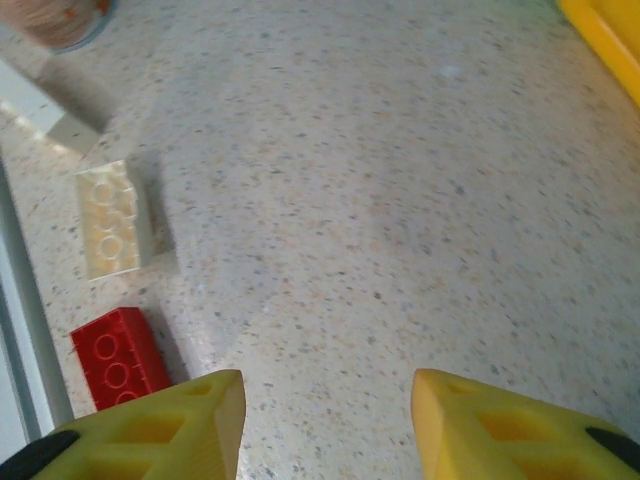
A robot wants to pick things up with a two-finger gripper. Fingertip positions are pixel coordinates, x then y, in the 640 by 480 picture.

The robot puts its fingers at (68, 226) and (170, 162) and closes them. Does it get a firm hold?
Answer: Yes

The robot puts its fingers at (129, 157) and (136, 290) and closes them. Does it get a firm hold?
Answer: Yes

